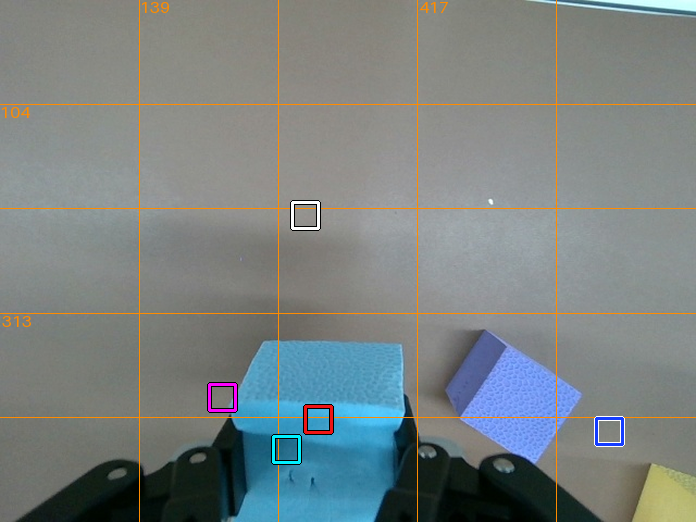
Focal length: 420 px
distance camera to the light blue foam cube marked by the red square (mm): 132
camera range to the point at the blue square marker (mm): 338
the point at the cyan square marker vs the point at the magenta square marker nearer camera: point at the cyan square marker
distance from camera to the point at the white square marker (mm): 344
